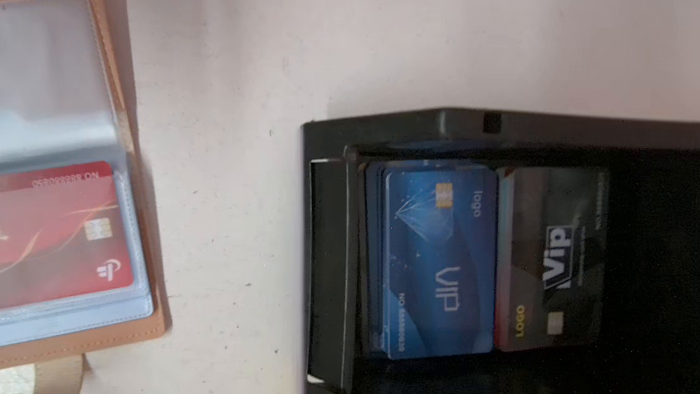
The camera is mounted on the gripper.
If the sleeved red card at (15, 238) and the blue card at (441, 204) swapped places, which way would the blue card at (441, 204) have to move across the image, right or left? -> Left
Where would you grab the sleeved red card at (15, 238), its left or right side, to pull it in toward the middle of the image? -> Right
